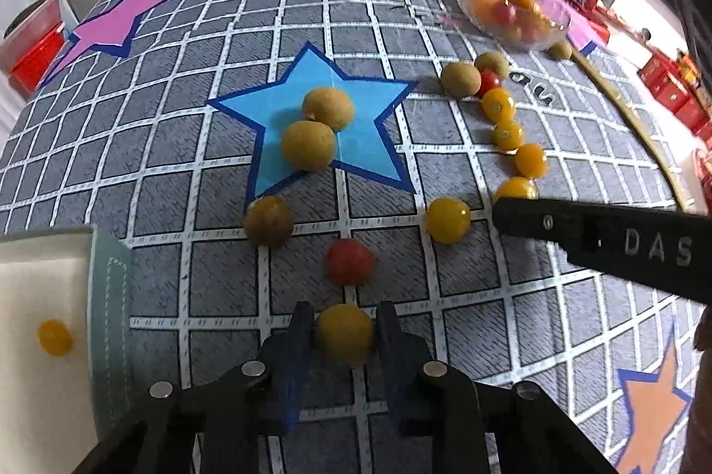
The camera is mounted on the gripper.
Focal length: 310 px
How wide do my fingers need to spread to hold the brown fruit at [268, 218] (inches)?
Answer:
Roughly 0.8 in.
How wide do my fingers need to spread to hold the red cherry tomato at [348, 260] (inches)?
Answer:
Roughly 0.8 in.
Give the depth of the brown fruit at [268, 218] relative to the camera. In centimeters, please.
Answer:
Roughly 12.7 cm from the viewpoint.
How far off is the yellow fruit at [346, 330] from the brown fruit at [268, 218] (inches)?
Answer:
About 2.2 in.
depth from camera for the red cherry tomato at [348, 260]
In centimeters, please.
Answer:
I'd say 12.5 cm.
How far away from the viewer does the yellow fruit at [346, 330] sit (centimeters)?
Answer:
10.5 cm or so.
